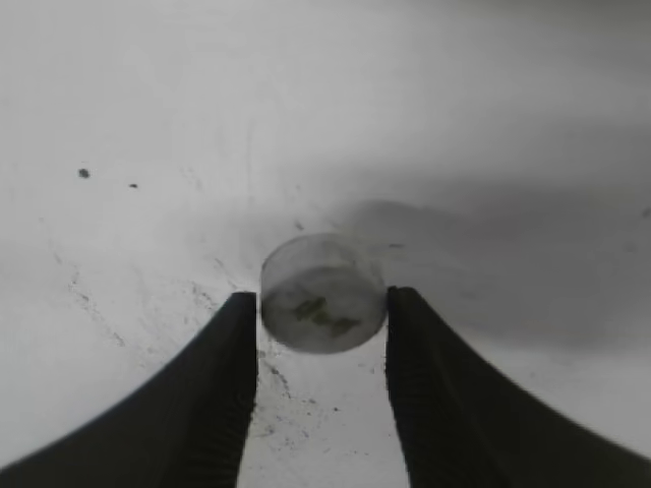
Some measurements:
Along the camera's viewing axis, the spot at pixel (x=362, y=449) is 0.178 meters out.
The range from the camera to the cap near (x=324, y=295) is 0.109 meters.
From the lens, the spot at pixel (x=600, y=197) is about 0.121 meters away.
